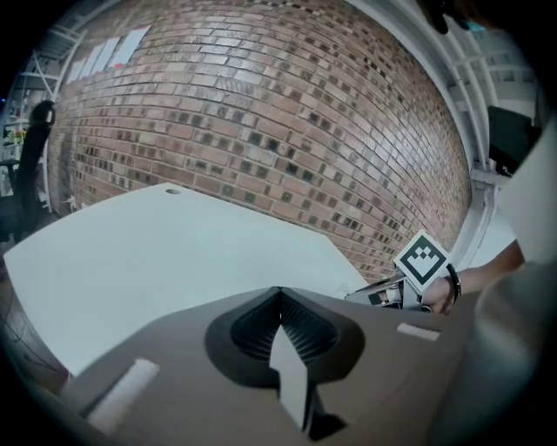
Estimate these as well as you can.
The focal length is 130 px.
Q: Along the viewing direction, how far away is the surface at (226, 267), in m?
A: roughly 0.227 m
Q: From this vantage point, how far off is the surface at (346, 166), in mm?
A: roughly 559 mm
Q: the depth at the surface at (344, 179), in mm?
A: roughly 580 mm
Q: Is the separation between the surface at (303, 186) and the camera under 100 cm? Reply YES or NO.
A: YES
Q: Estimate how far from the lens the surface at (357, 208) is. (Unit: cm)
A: roughly 64.9 cm
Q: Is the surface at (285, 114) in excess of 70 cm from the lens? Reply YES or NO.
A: NO
